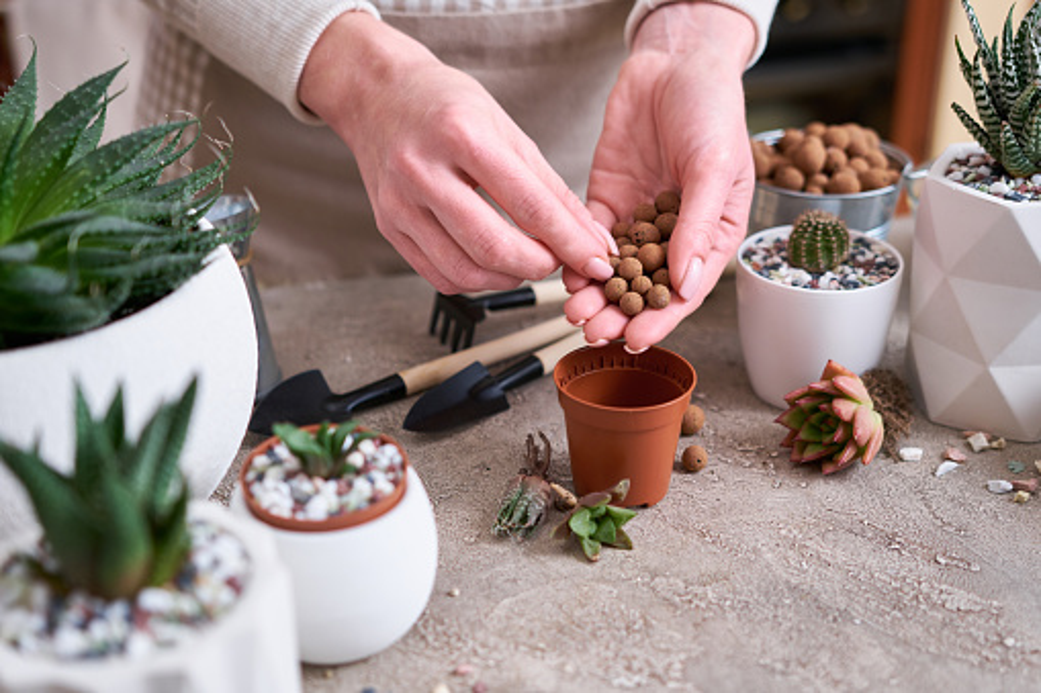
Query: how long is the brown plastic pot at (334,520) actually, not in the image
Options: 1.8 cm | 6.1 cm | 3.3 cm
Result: 6.1 cm
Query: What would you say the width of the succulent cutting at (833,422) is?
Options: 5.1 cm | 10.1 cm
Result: 5.1 cm
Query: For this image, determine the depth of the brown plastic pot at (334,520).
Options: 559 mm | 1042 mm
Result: 559 mm
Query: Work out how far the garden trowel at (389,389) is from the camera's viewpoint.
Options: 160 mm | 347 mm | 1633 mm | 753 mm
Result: 753 mm
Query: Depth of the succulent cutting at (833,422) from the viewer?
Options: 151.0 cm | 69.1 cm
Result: 69.1 cm
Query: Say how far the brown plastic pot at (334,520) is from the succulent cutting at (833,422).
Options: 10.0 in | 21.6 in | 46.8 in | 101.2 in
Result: 10.0 in
